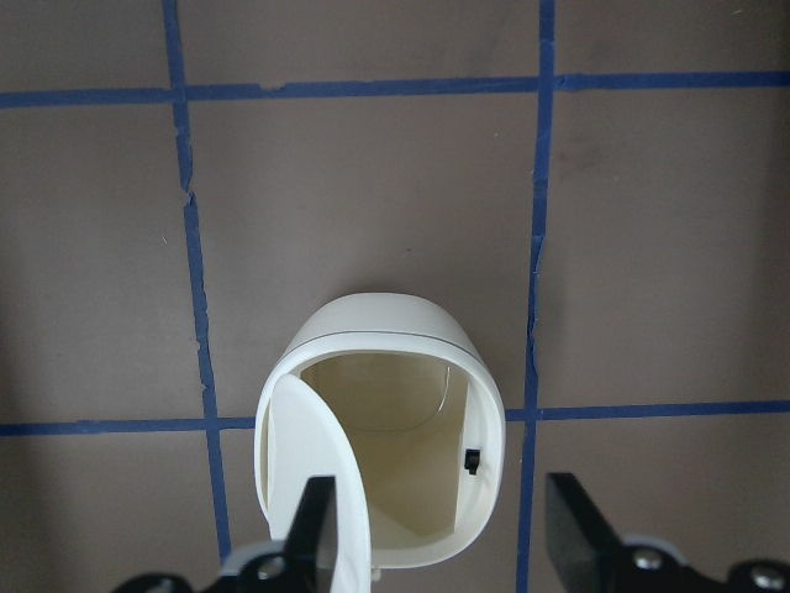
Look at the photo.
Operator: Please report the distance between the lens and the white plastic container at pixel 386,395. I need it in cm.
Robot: Roughly 42.3cm from the viewpoint.
